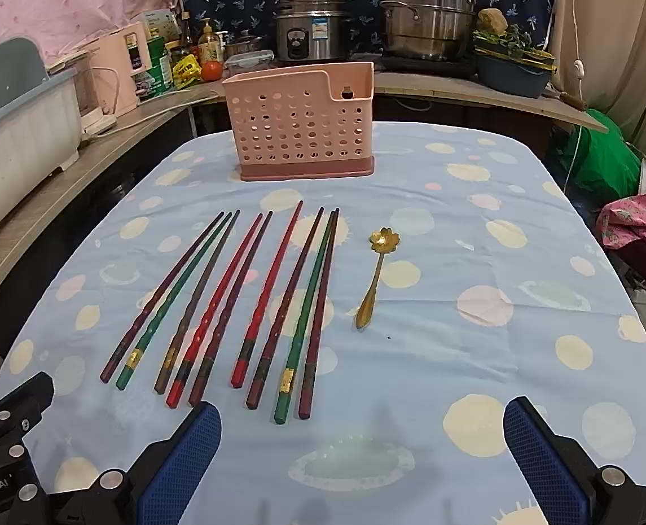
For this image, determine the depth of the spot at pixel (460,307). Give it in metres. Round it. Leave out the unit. 0.27
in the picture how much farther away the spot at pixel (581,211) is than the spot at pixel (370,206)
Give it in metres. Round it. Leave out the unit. 0.54
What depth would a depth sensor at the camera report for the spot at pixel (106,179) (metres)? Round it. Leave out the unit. 0.71
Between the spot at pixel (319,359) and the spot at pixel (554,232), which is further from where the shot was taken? spot at pixel (554,232)
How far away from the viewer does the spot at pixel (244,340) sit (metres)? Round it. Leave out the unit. 0.27
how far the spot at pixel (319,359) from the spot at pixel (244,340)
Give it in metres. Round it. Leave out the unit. 0.06
